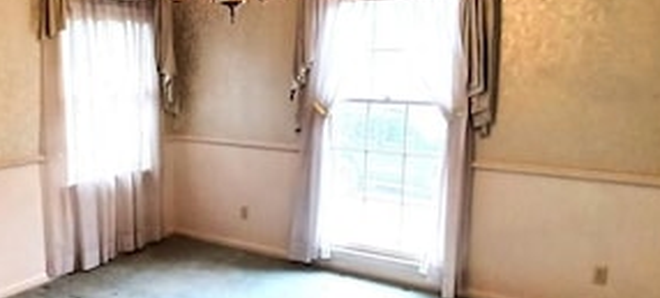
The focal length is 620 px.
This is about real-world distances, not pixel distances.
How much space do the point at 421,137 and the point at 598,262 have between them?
47.4 inches

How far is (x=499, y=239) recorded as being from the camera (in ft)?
13.2

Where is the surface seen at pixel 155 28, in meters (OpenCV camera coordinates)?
(-1.33, -0.91, 4.58)

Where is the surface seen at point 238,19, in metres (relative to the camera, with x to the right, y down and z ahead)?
(-0.70, -0.97, 4.63)

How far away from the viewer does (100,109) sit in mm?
4196

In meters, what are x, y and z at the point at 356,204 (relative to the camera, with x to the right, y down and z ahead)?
(0.15, 0.39, 4.49)

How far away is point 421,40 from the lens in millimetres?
4061

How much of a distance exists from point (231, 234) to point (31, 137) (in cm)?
181

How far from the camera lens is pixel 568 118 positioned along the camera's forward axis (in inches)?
149

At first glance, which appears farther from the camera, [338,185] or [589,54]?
[338,185]

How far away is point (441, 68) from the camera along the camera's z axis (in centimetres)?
403

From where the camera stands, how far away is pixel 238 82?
4702 mm

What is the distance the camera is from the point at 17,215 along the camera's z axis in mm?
3658

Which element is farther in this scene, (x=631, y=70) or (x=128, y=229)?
(x=128, y=229)

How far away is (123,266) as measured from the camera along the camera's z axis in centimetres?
426

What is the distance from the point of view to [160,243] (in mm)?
4831

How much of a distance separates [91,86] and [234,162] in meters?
1.28

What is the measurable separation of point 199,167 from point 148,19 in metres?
1.24

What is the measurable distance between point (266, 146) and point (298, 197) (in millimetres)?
485

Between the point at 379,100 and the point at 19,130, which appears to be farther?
the point at 379,100

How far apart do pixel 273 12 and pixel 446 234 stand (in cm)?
192
